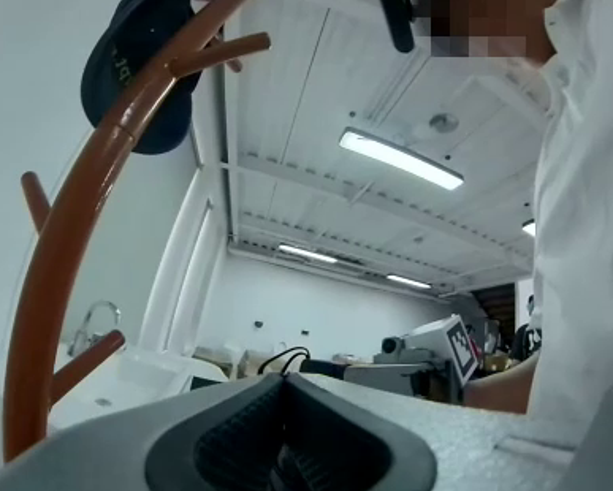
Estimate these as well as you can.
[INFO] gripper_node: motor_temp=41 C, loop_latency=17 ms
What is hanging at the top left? A dark cap.
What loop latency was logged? The logged loop latency was 17 ms.
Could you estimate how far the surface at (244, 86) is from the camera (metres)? 1.79
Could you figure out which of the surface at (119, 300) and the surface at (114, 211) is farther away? surface at (119, 300)
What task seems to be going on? It's unclear, but a person in white is standing beside a work surface with an arm reaching forward.
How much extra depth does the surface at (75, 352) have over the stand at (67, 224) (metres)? 0.53
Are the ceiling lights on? Yes, they are lit.
